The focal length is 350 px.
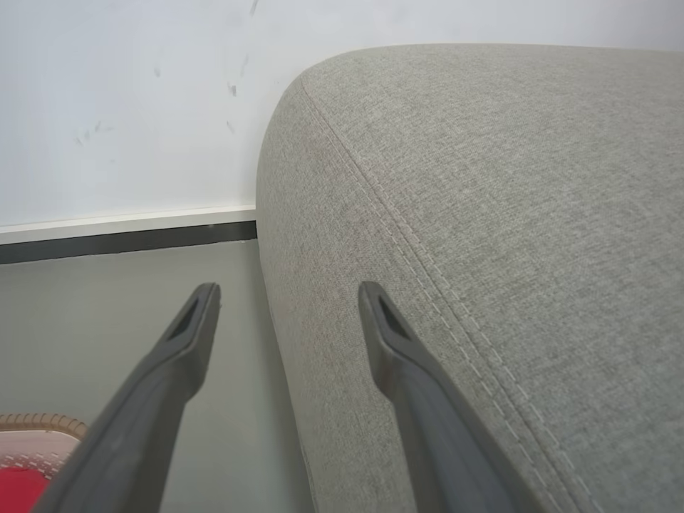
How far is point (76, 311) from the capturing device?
1.439 feet

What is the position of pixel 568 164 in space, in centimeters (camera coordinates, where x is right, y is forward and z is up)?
(9.7, 16.2, 3.9)

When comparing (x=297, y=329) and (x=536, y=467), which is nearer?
(x=536, y=467)

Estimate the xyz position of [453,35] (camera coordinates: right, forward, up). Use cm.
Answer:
(13.9, 46.8, 27.8)

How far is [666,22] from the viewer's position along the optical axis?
1.742ft

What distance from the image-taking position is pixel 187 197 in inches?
19.67

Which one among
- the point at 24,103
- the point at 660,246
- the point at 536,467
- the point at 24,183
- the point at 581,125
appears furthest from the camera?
the point at 24,183

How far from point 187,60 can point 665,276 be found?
0.46 meters

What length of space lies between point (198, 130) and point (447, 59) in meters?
0.32

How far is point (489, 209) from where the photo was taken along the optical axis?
14.9 cm

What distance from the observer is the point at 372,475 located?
0.13 meters

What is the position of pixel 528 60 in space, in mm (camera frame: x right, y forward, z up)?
(131, 266, 138)

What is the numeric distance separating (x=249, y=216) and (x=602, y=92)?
43.3 cm

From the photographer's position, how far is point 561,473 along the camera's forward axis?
92mm

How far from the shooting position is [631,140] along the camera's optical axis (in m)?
0.18

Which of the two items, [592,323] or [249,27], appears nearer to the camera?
[592,323]

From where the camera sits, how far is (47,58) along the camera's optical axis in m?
0.35

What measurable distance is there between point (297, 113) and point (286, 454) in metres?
0.34

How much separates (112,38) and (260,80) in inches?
6.54

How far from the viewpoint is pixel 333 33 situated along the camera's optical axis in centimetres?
42.6

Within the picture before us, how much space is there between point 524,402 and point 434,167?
109 millimetres

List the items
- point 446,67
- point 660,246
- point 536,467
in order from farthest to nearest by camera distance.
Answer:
point 446,67, point 660,246, point 536,467
